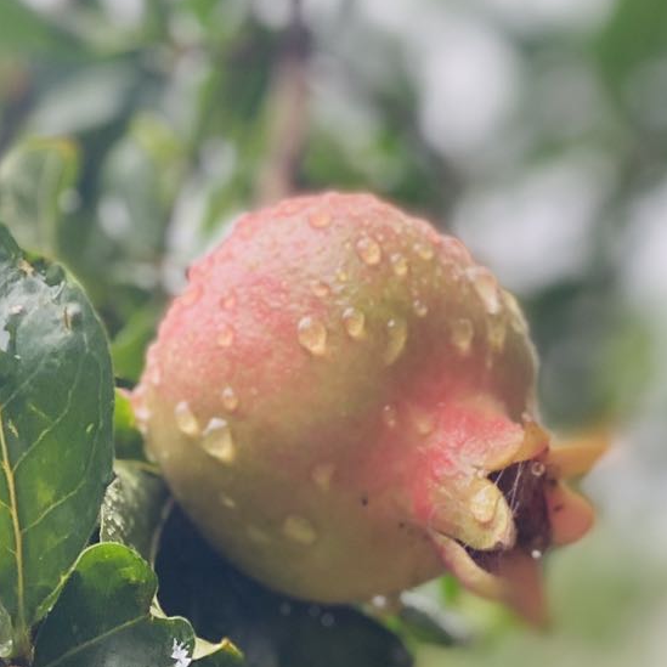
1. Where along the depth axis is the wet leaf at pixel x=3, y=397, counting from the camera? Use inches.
Approximately 12.4 in.
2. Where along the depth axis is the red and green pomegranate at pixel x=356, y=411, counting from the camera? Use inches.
Approximately 13.3 in.
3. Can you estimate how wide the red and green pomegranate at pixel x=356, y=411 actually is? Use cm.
Maybe 6.3 cm.
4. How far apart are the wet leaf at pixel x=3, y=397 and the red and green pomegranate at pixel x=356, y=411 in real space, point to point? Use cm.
The distance is about 6.0 cm.
